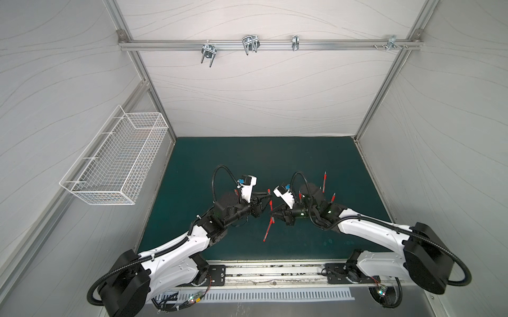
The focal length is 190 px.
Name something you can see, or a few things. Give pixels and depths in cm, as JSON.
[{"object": "small metal bracket", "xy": [295, 46], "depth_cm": 79.7}, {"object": "white wire basket", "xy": [115, 166], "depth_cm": 70.0}, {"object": "aluminium base rail", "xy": [240, 275], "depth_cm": 76.5}, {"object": "aluminium crossbar rail", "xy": [123, 45], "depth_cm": 78.7}, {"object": "white slotted cable duct", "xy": [180, 296], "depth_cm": 71.1}]
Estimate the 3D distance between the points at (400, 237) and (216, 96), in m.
0.96
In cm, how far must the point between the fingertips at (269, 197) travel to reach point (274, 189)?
4.5
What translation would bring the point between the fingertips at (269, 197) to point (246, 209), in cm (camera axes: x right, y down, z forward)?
-8.3, 2.6, -8.2
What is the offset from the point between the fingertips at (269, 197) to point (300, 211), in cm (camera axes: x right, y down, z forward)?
10.7, 3.7, -6.1
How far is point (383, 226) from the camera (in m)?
0.50
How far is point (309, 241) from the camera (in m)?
0.84
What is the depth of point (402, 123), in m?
0.90
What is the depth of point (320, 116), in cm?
116.3
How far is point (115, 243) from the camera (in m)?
0.75
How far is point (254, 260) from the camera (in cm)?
79.6
